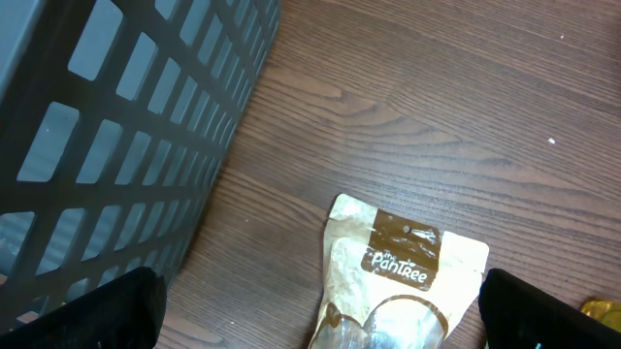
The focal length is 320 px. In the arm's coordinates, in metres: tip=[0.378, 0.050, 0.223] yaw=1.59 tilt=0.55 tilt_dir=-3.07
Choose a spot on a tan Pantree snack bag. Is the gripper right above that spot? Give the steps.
Tan Pantree snack bag: at (402, 275)
Spot straight below the gripper: (318, 230)
Offset right in the picture ≈ 0.080 m
Offset up in the picture ≈ -0.042 m
Picture right, in the arm's axes = (cos(yaw), sin(yaw)) = (cos(1.59), sin(1.59)) = (-0.019, 1.000)
Picture up, in the arm's axes = (-sin(yaw), cos(yaw)) = (-1.000, -0.019)
Move = offset right × picture right + offset up × picture up = 0.080 × (-0.019, 1.000) + (-0.042) × (-1.000, -0.019) = (0.040, 0.081) m
New position = tip + move = (0.378, 0.050) + (0.040, 0.081) = (0.418, 0.131) m
Distance to move = √(0.040² + 0.081²) = 0.090 m
Lined up (within 0.02 m)? 0.090 ≥ 0.02, so no
